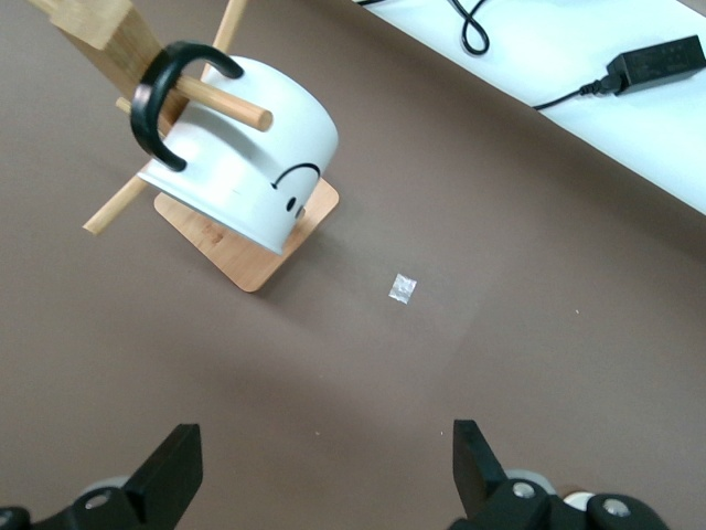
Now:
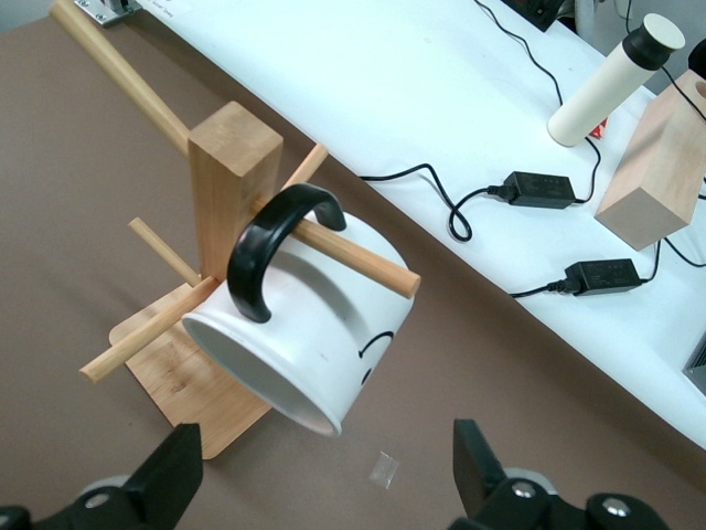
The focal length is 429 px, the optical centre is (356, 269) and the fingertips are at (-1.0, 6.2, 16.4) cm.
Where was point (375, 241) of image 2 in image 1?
[276, 82]
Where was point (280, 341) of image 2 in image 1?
[198, 185]
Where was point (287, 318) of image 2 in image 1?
[201, 164]
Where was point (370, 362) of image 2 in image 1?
[291, 192]
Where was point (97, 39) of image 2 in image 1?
out of view
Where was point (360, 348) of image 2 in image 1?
[272, 180]
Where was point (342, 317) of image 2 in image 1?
[247, 156]
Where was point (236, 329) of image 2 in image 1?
[162, 179]
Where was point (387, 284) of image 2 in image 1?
[243, 121]
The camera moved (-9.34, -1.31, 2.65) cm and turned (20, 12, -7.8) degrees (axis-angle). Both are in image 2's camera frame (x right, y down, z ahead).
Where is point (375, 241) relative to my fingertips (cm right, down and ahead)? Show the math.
Match in image 1: (276, 82)
Lens distortion: small
With the camera's turn undone = (276, 82) rotated by (-20, -12, 7.8) degrees = (205, 222)
Shift in x = 205 - 375 = -170 px
Pixels from centre = 205 - 356 = -151 px
Depth = (focal length * move right - pixels from centre * move ahead) / shift = (429 * (-9.34) - (-151) * 2.65) / (-170) = (-4006.86 - (-400.15)) / (-170) = -3606.71 / (-170) = 21.2 cm
Right of the camera = (x - centre x) * depth / focal length = (375 - 356) * 21.2 / 429 = 0.9 cm
Down from the camera = (y - centre y) * depth / focal length = (241 - 269) * 21.2 / 429 = -1.4 cm
From the fingertips = (right, down, depth) - fingertips = (0.9, -1.4, 21.2) - (-1.0, 6.2, 16.4) = (1.9, -7.6, 4.8) cm
Would closing now pinch that exact spot? no
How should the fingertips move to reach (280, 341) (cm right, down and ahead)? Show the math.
Match in image 1: (198, 185)
Lens distortion: small
With the camera's turn undone = (198, 185) rotated by (-20, -12, 7.8) degrees = (93, 306)
Shift in x = 93 - 280 = -187 px
Pixels from centre = 93 - 356 = -263 px
Depth = (focal length * move right - pixels from centre * move ahead) / shift = (429 * (-9.34) - (-263) * 2.65) / (-187) = (-4006.86 - (-696.95)) / (-187) = -3309.91 / (-187) = 17.7 cm
Right of the camera = (x - centre x) * depth / focal length = (280 - 356) * 17.7 / 429 = -3.1 cm
Down from the camera = (y - centre y) * depth / focal length = (341 - 269) * 17.7 / 429 = 3.0 cm
From the fingertips = (right, down, depth) - fingertips = (-3.1, 3.0, 17.7) - (-1.0, 6.2, 16.4) = (-2.1, -3.2, 1.3) cm
Would closing now pinch that exact spot? no
